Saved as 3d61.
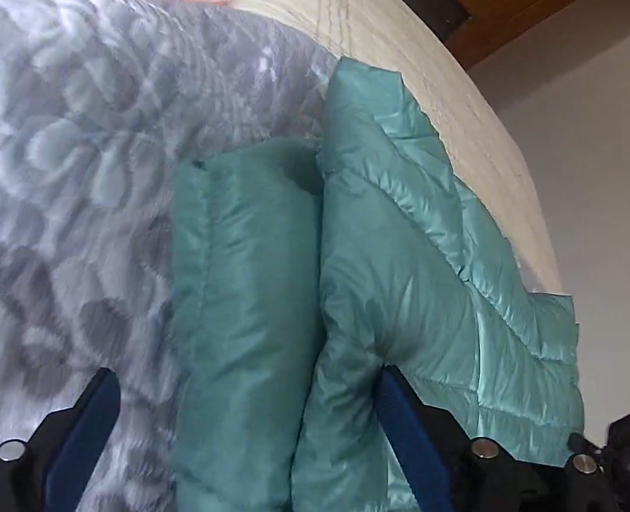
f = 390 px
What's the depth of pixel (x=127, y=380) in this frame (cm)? 11.2 cm.
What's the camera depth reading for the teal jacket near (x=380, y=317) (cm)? 11.9 cm.
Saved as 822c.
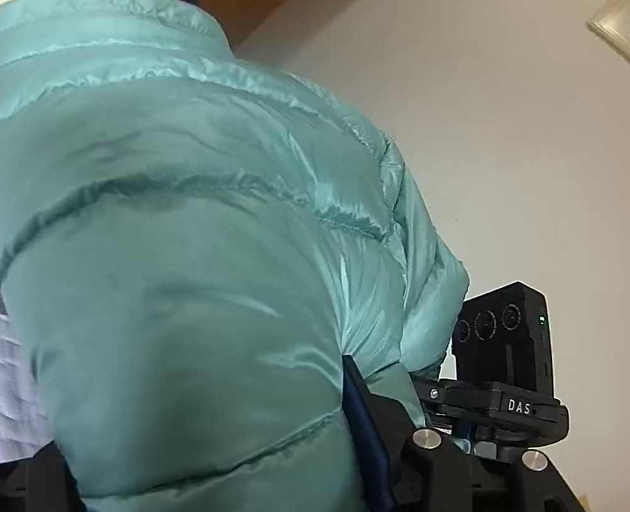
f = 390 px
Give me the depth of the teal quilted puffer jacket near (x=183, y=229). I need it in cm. 8.0 cm.
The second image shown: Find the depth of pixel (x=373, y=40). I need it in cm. 166.5 cm.
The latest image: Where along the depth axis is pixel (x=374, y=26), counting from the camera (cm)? 167.7 cm.
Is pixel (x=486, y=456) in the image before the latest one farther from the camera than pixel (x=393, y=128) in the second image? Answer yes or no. No.
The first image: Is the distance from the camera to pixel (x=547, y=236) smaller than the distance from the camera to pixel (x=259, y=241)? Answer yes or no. No.
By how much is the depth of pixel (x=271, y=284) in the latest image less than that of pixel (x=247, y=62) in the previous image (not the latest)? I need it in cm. 9.2 cm.
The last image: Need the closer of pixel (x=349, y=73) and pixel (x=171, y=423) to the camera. Pixel (x=171, y=423).
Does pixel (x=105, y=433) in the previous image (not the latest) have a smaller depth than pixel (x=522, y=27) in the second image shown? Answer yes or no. Yes.
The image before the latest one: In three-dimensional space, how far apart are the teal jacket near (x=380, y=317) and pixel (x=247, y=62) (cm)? 14.5 cm.
